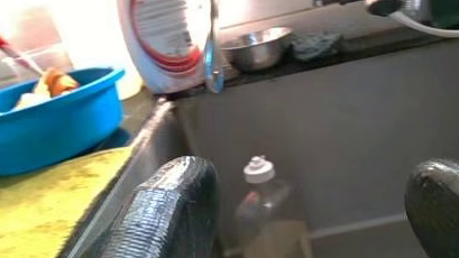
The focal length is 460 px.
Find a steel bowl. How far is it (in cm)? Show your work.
Pixel: (258, 51)
Endpoints: (229, 60), (291, 39)
Apparent size = sqrt((291 - 229)^2 + (60 - 39)^2) = 65 px
Actual size ≈ 7.3 cm
Depth = focal length * actual size / apparent size = 460 * 7.3 / 65 = 51.7 cm
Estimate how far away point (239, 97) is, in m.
0.51
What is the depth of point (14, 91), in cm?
45.5
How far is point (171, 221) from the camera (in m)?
0.07
